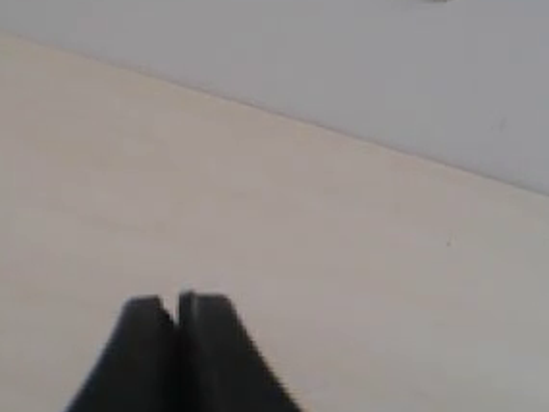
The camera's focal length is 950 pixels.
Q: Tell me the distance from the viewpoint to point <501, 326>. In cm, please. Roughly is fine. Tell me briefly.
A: Approximately 58 cm.
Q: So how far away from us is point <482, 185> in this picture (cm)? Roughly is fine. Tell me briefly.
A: Estimated at 73 cm.
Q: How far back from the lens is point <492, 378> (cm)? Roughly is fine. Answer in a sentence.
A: The camera is 53 cm from point <492, 378>.
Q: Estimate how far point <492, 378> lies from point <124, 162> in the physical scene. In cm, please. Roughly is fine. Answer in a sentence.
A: That's roughly 25 cm.
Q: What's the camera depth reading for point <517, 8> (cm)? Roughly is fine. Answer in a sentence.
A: It's roughly 67 cm from the lens.
